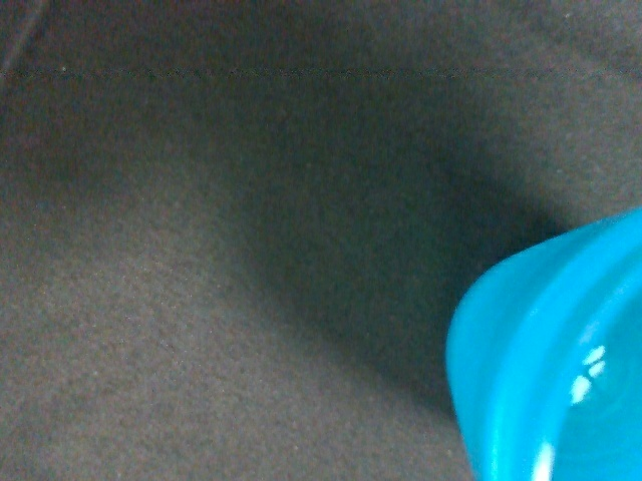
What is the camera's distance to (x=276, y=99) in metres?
0.166

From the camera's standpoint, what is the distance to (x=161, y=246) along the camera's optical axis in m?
0.167

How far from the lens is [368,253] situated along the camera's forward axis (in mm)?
166

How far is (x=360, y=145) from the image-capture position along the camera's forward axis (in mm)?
166

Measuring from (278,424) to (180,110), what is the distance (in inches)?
3.53

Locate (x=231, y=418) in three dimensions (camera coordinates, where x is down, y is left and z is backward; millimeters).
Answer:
(48, 25, -167)

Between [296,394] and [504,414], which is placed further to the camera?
[296,394]

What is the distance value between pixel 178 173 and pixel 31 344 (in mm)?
61

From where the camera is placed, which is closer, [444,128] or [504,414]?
[504,414]

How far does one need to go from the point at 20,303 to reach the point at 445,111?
0.126m

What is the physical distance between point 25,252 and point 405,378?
0.109 meters

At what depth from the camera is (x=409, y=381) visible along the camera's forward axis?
0.543ft

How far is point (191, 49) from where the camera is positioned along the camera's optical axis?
16.6 centimetres

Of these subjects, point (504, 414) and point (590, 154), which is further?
point (590, 154)

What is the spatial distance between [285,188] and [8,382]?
0.092m

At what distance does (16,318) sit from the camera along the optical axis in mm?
167

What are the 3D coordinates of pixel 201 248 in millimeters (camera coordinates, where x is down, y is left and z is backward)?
(2, 33, -167)

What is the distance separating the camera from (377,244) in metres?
0.166

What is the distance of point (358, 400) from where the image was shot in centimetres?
16.6

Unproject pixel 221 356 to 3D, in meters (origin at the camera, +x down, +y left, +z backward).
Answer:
(0.031, 0.028, -0.167)

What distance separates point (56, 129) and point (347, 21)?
0.084m
